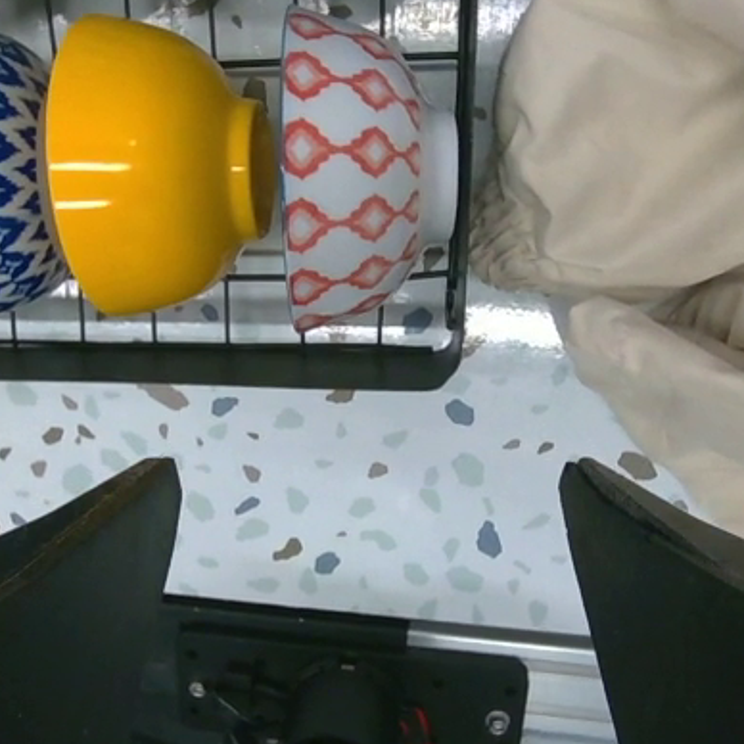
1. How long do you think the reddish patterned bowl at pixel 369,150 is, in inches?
3.6in
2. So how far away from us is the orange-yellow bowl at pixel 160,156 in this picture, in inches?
9.6in
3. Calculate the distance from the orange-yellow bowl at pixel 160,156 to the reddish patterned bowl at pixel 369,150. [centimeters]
6.9cm
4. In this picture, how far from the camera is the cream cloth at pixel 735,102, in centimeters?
26.0cm
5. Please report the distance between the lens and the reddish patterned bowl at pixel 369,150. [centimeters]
23.2cm
